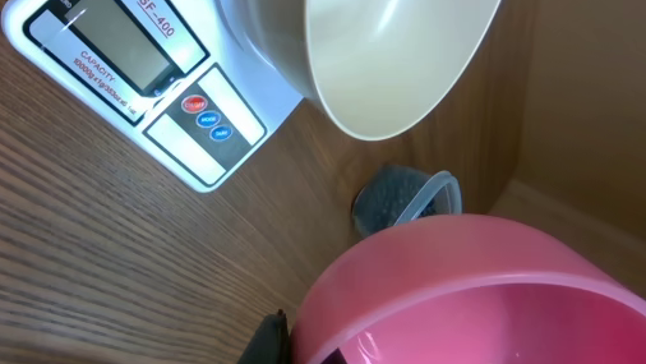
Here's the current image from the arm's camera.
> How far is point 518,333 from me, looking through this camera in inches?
4.3 inches.
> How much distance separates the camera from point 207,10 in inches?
8.1 inches.
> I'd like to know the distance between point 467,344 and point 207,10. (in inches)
7.3 inches.
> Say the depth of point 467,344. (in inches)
4.3 inches.
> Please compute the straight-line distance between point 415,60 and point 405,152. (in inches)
9.4 inches.
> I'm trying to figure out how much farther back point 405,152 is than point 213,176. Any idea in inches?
9.1 inches.
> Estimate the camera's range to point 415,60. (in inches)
10.5 inches.
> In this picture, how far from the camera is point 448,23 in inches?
10.3 inches.
